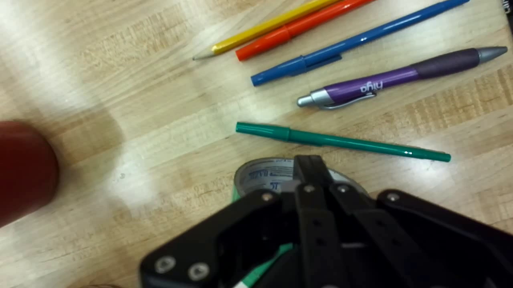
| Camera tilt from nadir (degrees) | 10 |
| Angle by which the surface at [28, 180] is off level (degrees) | 87 |
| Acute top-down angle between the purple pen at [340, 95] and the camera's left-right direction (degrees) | 15 |
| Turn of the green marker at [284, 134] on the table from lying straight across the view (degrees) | 9 |
